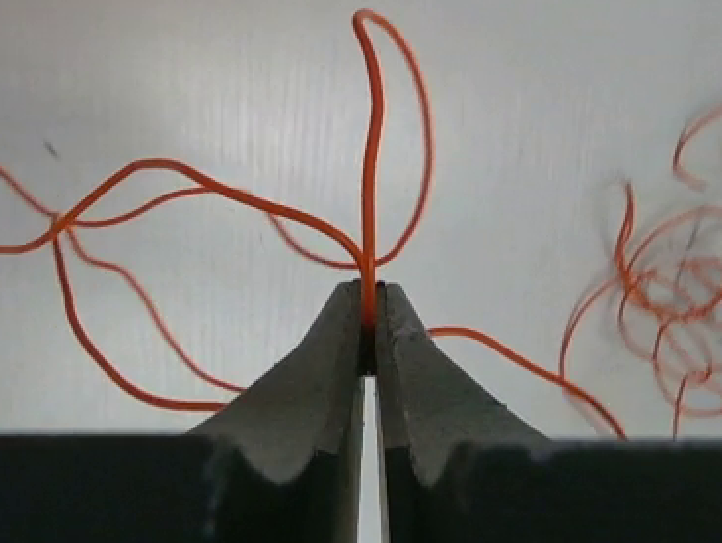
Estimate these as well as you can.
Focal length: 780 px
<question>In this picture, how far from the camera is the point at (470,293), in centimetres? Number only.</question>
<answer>36.5</answer>
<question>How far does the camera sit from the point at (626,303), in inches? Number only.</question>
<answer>15.7</answer>
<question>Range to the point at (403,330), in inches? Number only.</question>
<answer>4.6</answer>
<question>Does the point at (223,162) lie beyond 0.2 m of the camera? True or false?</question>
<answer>True.</answer>
